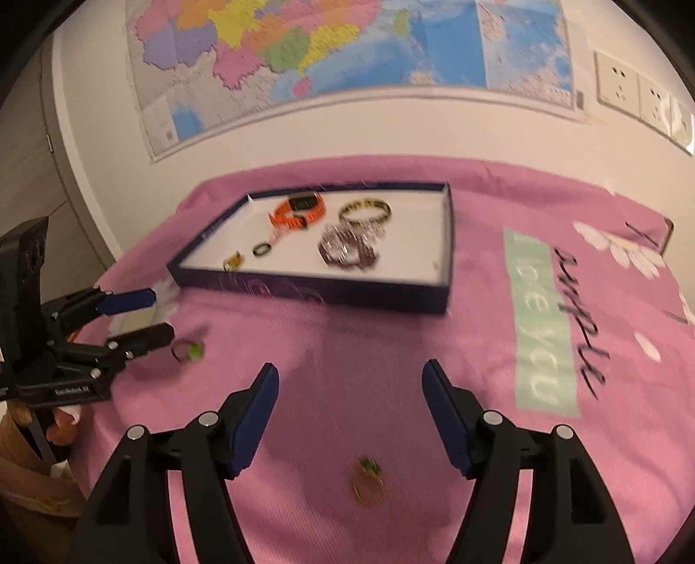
Relative to the camera, pixel <559, 256> sits at a depth of 19.8 cm.
From where the picture was taken, pixel <247, 201> is about 37.9 cm away.
Checking pixel <143, 365> against pixel <335, 389>, the one with less depth is pixel <335, 389>.
Measured from the camera, pixel <474, 217> is 27.0 cm away.
